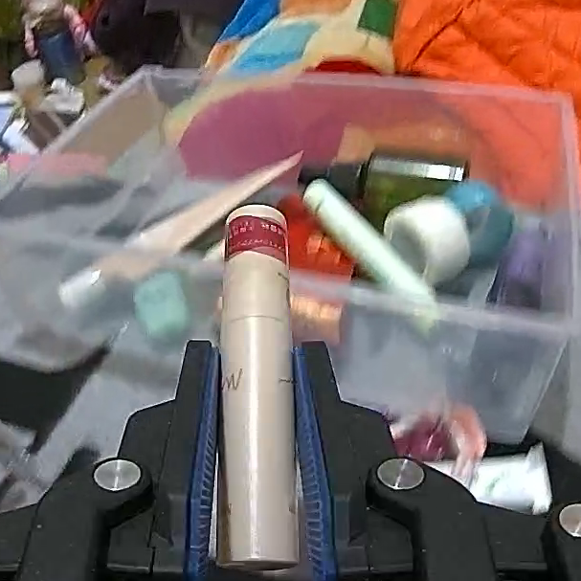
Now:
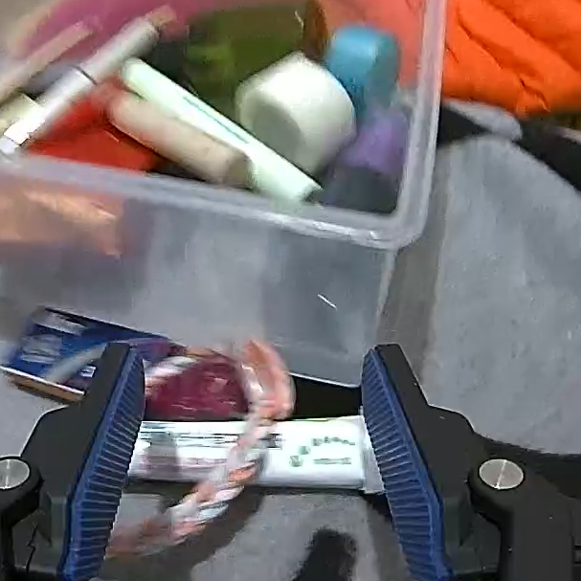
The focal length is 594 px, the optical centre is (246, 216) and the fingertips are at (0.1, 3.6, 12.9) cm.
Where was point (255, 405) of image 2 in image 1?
[460, 451]
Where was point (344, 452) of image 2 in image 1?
[516, 486]
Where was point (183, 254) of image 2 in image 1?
[383, 342]
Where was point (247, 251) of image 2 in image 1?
[438, 340]
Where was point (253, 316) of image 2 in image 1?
[441, 389]
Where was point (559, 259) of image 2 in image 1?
out of view
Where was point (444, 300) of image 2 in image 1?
[577, 376]
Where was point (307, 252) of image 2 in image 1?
[486, 342]
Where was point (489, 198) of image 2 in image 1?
out of view
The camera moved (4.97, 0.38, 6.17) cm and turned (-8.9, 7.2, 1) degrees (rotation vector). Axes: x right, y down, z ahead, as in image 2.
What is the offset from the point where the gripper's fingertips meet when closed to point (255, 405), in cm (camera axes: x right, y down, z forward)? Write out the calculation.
Match in image 1: (460, 451)
Lens distortion: too large to triangulate
Depth by eye ≈ 14.7 cm
Right of the camera ≈ 0.2 cm
Down from the camera ≈ 4.9 cm
From the fingertips = (right, down, depth) − fingertips = (0.2, 4.9, 14.7) − (0.1, 3.6, 12.9) = (0.1, 1.3, 1.8) cm
Between the fingers? maybe
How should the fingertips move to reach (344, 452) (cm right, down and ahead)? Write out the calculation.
Match in image 1: (516, 486)
Lens distortion: too large to triangulate
Depth by eye ≈ 14.1 cm
Right of the camera ≈ 2.5 cm
Down from the camera ≈ 6.0 cm
From the fingertips = (right, down, depth) − fingertips = (2.5, 6.0, 14.1) − (0.1, 3.6, 12.9) = (2.4, 2.4, 1.2) cm
Between the fingers? no
